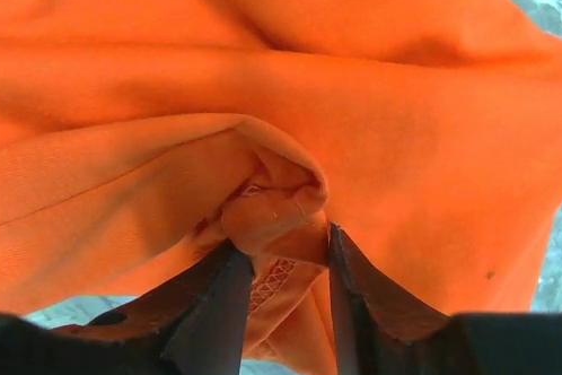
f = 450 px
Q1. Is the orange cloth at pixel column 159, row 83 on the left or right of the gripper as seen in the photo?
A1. left

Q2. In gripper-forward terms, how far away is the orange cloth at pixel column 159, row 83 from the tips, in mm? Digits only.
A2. 9

